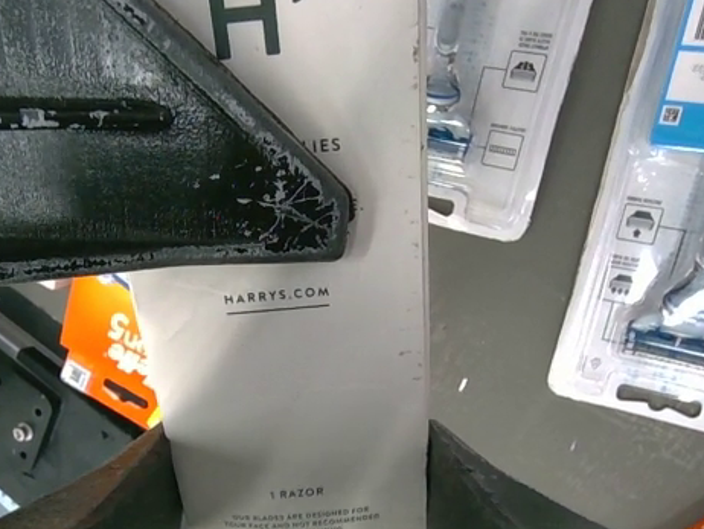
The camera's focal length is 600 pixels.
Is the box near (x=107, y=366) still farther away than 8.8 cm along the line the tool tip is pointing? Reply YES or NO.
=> YES
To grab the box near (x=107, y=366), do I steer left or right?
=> left
